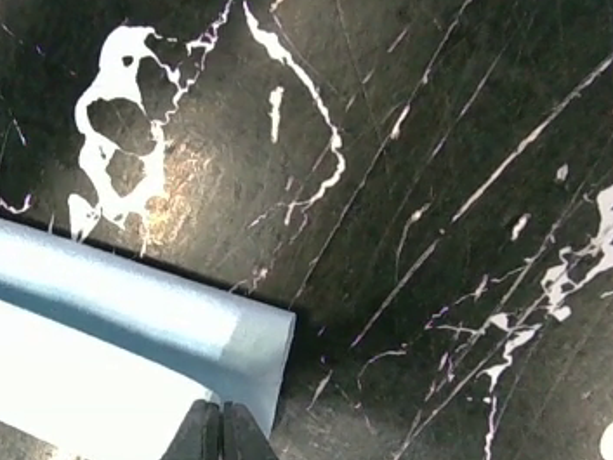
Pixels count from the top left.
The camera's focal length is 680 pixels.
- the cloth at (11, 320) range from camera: 16.6cm
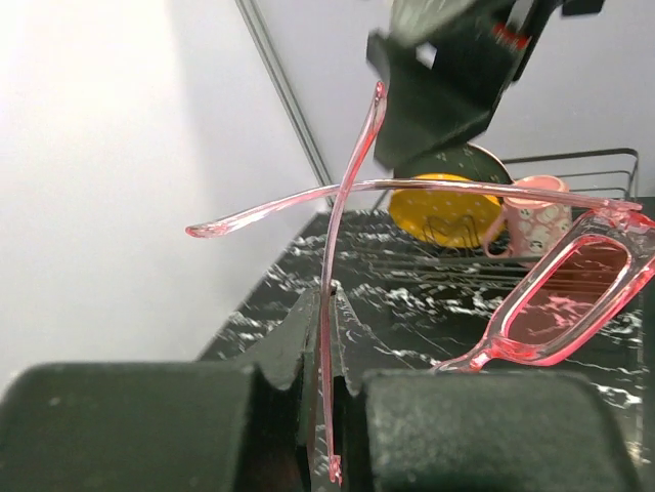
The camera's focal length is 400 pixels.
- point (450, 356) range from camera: 57.9cm
